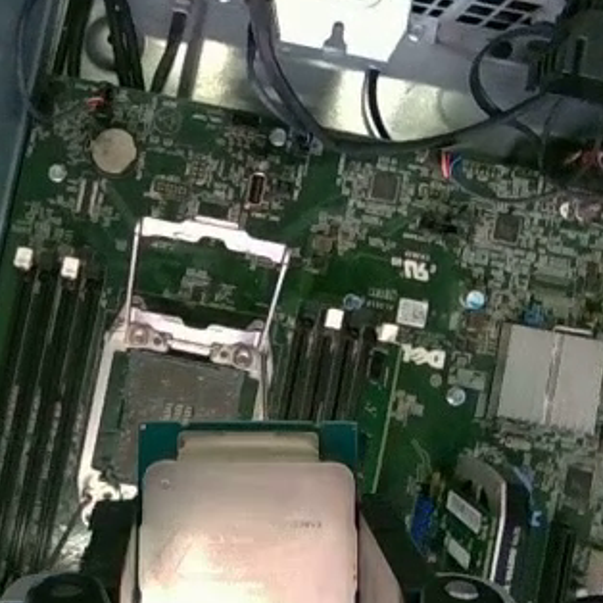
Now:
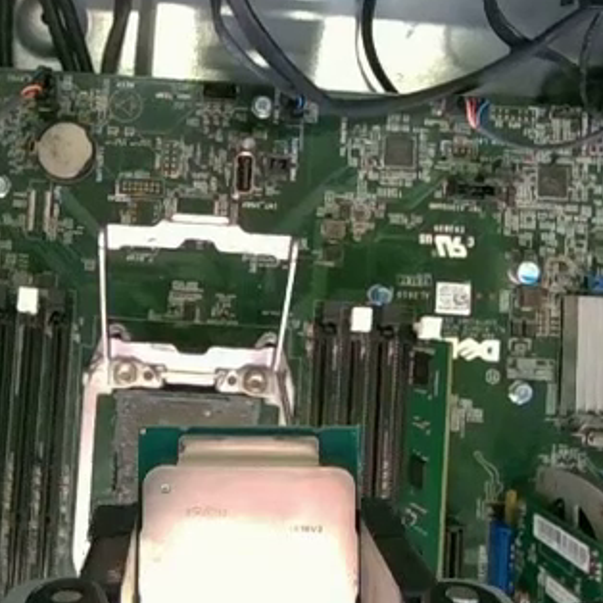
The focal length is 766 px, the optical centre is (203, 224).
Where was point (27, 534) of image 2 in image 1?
[44, 454]
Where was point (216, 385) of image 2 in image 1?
[210, 355]
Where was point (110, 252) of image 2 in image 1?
[142, 239]
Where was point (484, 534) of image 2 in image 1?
[411, 506]
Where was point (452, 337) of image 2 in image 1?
[406, 343]
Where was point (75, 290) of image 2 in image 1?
[107, 265]
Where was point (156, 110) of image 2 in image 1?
[192, 128]
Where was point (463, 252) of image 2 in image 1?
[426, 276]
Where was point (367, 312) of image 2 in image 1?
[340, 313]
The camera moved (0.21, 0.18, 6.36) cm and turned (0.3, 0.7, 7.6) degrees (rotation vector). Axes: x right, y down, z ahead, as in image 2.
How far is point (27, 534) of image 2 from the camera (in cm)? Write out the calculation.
In image 1: (44, 454)
Lens distortion: small
Corrected for the turn = (44, 454) rotated by (-0.3, -0.7, -7.6) degrees = (66, 479)
Shift in y = 479 - 534 = -55 px
Pixels from centre = 479 - 224 = 255 px
Depth = (focal length * move down - pixels from centre * move ahead) / shift = (766 * 0.18 - 255 * 6.36) / (-55) = (137.88 - 1621.8) / (-55) = -1483.92 / (-55) = 27.0 cm
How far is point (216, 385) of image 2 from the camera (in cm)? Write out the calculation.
In image 1: (210, 355)
Lens distortion: small
Corrected for the turn = (210, 355) rotated by (-0.3, -0.7, -7.6) degrees = (218, 358)
Shift in y = 358 - 385 = -27 px
Pixels from centre = 358 - 224 = 134 px
Depth = (focal length * move down - pixels from centre * move ahead) / shift = (766 * 0.18 - 134 * 6.36) / (-27) = (137.88 - 852.24) / (-27) = -714.36 / (-27) = 26.5 cm
